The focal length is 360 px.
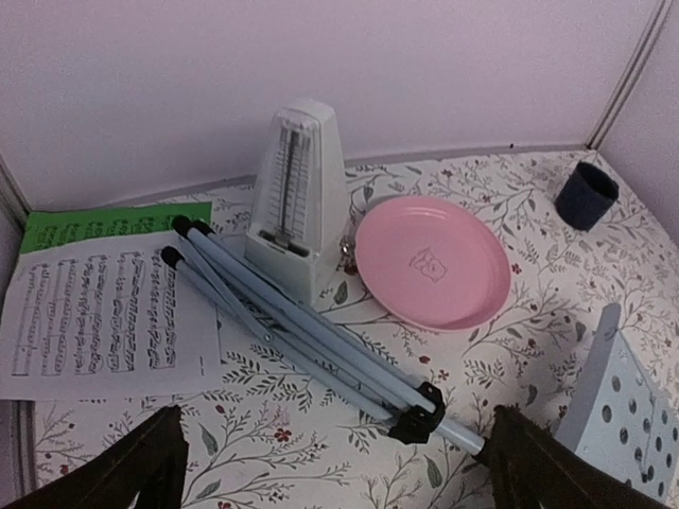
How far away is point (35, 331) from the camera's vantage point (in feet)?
1.040

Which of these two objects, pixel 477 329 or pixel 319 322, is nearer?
pixel 319 322

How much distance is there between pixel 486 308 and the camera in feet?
1.298

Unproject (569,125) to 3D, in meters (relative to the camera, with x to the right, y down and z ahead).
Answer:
(0.533, -0.284, 0.678)

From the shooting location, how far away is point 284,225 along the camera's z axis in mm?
337

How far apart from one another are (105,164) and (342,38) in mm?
357

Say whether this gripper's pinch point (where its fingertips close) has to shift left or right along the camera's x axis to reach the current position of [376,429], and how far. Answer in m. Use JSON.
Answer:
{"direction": "right", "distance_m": 0.037}

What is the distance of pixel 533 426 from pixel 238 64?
447 millimetres

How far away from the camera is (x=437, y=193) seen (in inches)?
20.58

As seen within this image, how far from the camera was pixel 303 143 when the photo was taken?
274mm

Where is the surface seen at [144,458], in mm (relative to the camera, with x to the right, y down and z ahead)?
(-48, 52, 71)

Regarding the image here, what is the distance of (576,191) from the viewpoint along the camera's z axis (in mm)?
482

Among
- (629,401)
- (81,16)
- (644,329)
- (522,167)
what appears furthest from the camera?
(522,167)

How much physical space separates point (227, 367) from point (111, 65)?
36.2 centimetres

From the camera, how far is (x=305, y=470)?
283 millimetres

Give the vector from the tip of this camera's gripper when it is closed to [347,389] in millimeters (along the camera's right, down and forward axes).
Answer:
(10, 77, 224)

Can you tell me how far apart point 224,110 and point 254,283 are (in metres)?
0.242

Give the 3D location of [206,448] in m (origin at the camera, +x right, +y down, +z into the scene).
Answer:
(-0.119, 0.182, 0.283)

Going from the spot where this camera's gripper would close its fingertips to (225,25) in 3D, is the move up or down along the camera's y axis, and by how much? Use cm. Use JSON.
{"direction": "up", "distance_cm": 30.6}

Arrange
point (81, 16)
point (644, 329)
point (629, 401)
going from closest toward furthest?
point (81, 16), point (629, 401), point (644, 329)

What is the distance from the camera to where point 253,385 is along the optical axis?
327 mm

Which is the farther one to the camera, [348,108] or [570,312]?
[348,108]

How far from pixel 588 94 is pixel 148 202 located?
2.883 feet

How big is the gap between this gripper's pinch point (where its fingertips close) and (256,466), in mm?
246

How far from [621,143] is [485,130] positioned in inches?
16.41

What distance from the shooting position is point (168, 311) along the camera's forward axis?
1.189 feet

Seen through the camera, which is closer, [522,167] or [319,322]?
[319,322]
